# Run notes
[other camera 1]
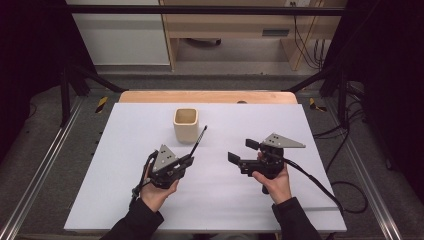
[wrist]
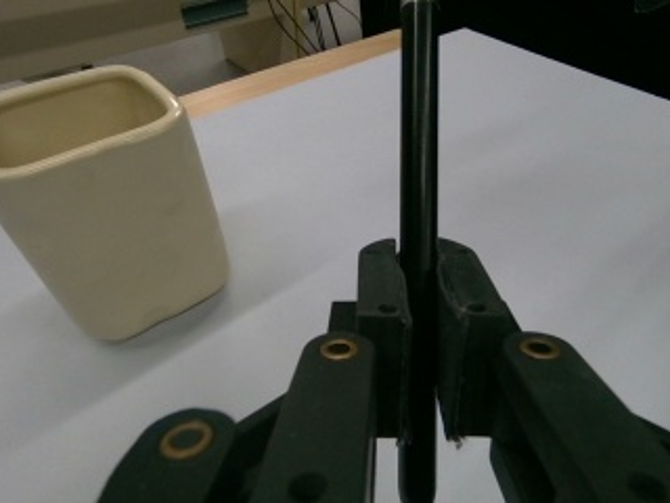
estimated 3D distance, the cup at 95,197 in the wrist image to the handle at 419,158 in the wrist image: 153 mm.
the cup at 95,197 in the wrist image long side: 126 mm.
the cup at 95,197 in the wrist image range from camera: 177 mm.
